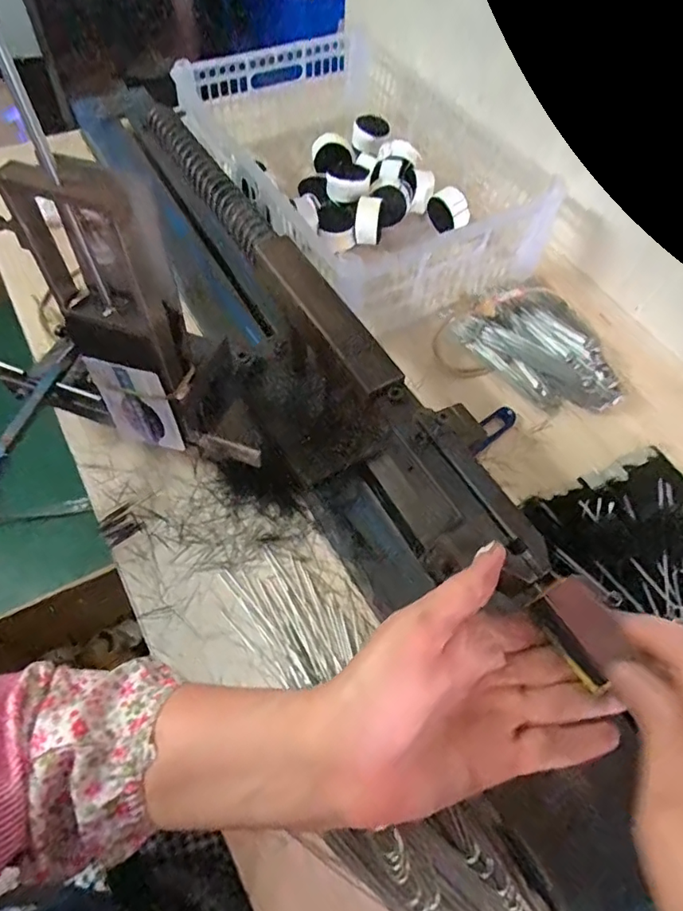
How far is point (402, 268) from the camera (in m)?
0.572
